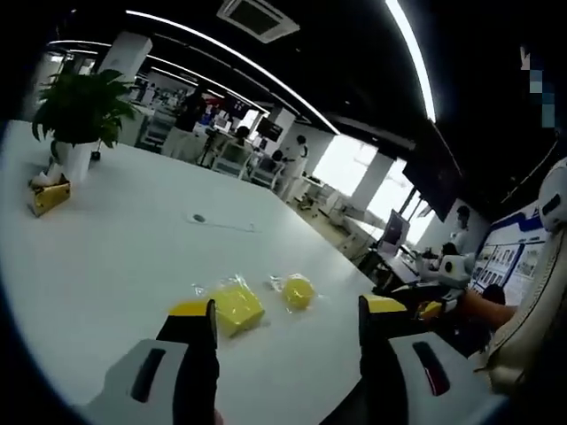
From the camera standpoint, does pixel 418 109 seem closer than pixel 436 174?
No

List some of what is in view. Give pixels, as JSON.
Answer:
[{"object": "white counter", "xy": [106, 248]}]

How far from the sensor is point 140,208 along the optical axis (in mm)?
400

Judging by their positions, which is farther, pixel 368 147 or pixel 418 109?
pixel 368 147

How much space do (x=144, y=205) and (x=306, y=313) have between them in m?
0.530

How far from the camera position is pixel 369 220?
14.613 feet

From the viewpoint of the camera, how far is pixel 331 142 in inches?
227.59

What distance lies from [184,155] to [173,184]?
2.525m

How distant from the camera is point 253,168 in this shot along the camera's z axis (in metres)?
3.320

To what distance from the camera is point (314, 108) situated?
457.7 centimetres

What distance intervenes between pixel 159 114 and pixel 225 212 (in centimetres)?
274.0

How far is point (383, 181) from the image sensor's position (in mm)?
4611

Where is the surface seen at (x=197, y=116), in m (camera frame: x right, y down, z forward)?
(-1.359, -1.451, 2.321)

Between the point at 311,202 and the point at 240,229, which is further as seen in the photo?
the point at 311,202

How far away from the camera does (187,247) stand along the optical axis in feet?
1.326

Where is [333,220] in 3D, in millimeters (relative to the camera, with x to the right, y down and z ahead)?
(1282, 200, 5113)

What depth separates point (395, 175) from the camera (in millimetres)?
4426

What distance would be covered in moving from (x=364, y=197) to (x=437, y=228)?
2.189m
